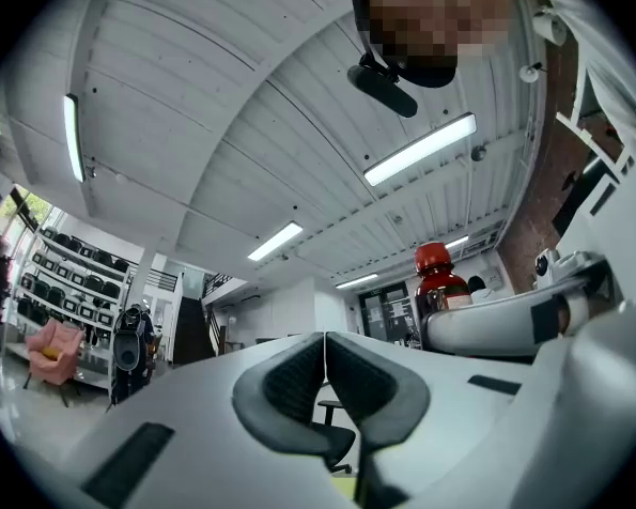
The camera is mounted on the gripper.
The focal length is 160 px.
ok so the point at (x=175, y=232) and the point at (x=300, y=171), which one is further away from the camera in this shot
A. the point at (x=300, y=171)
B. the point at (x=175, y=232)

B

If you measured straight from the point at (x=175, y=232) to the point at (x=228, y=159) with a ruler, what would you get?
A. 3.62 m
B. 2.42 m
C. 5.40 m
D. 1.62 m

D

depth from camera for the point at (x=336, y=157)
A. 1.55 m
B. 2.99 m

A

how far away is the point at (x=228, y=159) from the camera in this shot
A. 0.72 m
B. 1.45 m

B

If you measured from the camera, would the point at (x=231, y=294) or the point at (x=215, y=233) be closer?
A. the point at (x=215, y=233)
B. the point at (x=231, y=294)

A

From where this photo was taken, how far away is the point at (x=219, y=221)?
A. 3.05 m
B. 2.02 m
C. 1.34 m
D. 0.89 m

B

